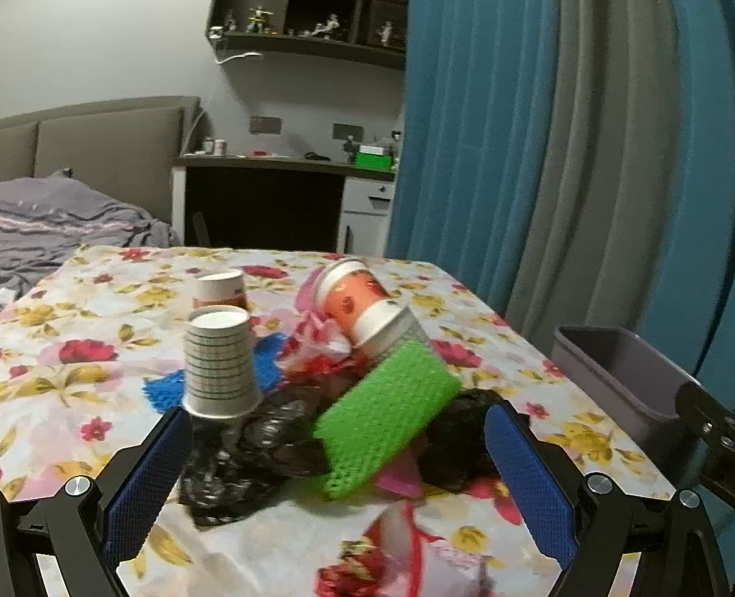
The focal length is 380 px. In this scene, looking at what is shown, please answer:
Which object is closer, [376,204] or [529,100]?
[529,100]

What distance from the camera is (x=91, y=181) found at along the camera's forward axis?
1.353 meters

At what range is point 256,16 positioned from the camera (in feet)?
4.693

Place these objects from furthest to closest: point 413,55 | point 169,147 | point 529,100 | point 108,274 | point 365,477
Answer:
point 169,147
point 413,55
point 529,100
point 108,274
point 365,477

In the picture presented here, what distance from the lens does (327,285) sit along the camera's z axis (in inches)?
13.93

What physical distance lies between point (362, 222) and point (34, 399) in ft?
4.672

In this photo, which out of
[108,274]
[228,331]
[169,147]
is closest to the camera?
[228,331]

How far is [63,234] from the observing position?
1036 mm

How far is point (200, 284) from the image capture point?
343 mm

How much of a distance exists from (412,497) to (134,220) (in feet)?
4.923

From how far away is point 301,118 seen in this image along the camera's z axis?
6.016 ft

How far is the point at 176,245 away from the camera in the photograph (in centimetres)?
135.0

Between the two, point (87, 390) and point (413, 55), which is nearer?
point (87, 390)

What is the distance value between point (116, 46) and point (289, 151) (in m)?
1.242

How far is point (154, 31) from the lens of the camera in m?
1.376

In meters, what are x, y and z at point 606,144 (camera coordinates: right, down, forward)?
(0.449, -0.287, 0.544)

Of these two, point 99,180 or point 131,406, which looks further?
point 99,180

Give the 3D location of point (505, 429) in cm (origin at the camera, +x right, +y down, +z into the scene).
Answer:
(4.1, 3.8, 9.9)

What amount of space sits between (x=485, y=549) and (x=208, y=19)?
1.983m

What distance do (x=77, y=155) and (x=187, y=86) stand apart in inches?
27.10

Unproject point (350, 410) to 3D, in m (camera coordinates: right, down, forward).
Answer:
(-0.011, 0.078, 0.250)

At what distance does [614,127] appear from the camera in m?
0.522

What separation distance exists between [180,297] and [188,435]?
441mm
